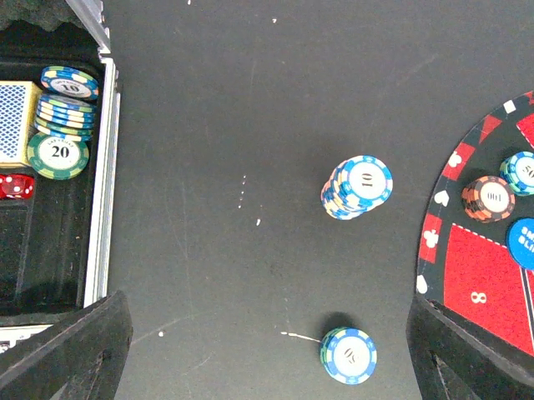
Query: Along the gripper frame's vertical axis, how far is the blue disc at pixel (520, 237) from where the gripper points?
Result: Move 8.7 centimeters down.
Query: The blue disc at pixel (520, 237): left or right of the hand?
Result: The blue disc at pixel (520, 237)? right.
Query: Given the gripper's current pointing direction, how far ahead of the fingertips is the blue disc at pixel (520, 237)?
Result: 18.6 centimeters.
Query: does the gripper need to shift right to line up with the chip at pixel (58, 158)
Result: No
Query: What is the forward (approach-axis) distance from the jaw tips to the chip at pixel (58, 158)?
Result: 16.0 centimeters along the approach axis.
